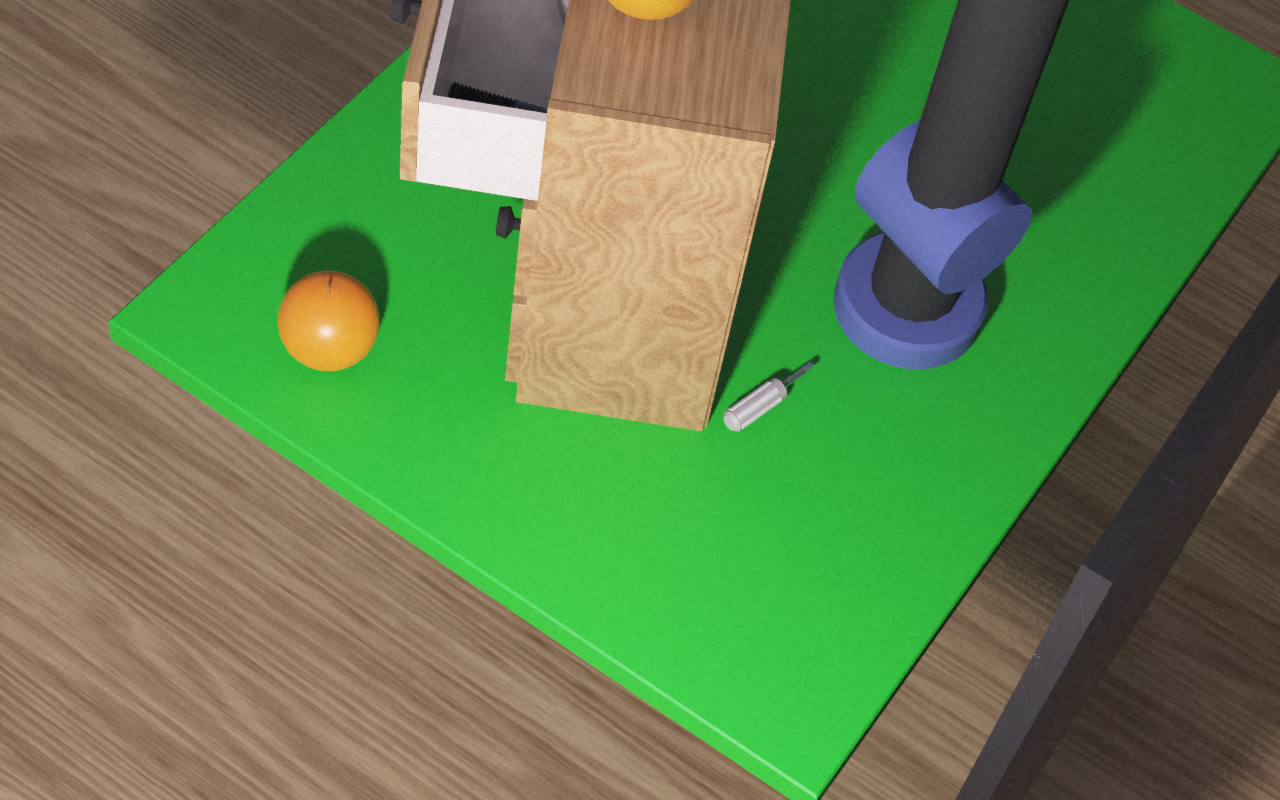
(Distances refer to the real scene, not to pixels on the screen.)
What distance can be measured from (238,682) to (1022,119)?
4.507 ft

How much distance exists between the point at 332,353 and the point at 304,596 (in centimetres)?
102.6

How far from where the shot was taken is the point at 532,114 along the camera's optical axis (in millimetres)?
1590

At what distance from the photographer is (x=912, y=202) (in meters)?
1.793

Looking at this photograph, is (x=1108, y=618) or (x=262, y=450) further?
(x=262, y=450)

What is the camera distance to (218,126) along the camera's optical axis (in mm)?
3181

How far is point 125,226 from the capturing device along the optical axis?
306.5 centimetres

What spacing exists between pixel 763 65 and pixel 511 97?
21.7 cm

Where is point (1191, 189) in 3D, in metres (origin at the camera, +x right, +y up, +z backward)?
(0.509, 0.194, -2.067)

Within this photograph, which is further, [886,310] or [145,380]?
[145,380]

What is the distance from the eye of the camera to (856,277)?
1.922 m

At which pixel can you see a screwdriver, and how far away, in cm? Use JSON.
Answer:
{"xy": [761, 400], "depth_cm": 185.7}

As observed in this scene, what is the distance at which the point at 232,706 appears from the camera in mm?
2683

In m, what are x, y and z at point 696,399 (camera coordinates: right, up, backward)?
(0.046, 0.000, -1.822)

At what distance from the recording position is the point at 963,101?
5.517ft

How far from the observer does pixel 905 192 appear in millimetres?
1797

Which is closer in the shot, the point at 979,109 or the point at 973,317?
the point at 979,109

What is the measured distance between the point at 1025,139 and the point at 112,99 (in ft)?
5.180
